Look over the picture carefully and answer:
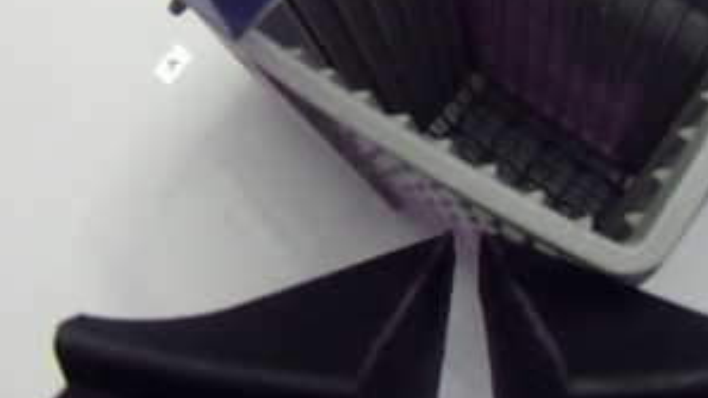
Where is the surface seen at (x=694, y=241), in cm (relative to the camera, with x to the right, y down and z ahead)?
(11.2, 1.8, 15.5)

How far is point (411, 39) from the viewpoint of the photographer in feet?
0.507

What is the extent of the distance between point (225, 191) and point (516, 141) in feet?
0.369

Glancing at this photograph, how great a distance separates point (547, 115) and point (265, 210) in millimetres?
108

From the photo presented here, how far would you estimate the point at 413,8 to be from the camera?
0.478ft

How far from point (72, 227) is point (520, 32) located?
21.1cm

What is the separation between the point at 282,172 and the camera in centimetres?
20.5

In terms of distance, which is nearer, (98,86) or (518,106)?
(518,106)

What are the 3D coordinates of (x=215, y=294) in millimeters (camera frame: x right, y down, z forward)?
(-53, 37, 201)

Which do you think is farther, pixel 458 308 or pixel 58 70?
pixel 58 70

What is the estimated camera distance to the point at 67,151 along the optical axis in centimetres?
24.3

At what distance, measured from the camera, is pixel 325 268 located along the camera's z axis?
0.190m

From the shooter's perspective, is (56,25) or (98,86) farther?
(56,25)

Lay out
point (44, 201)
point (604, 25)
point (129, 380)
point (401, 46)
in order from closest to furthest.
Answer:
point (129, 380)
point (604, 25)
point (401, 46)
point (44, 201)

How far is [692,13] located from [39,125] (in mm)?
293

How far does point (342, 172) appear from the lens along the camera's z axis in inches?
7.78

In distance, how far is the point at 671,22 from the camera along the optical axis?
102 mm

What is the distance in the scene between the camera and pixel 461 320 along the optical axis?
17.3 cm

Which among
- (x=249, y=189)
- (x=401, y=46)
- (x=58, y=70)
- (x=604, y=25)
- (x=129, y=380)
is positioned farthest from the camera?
(x=58, y=70)

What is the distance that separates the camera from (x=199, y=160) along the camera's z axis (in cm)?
21.8

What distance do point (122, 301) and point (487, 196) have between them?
185 millimetres

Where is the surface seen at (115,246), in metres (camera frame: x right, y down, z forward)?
(-0.104, 0.024, 0.220)

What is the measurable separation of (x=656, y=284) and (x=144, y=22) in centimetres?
25.4
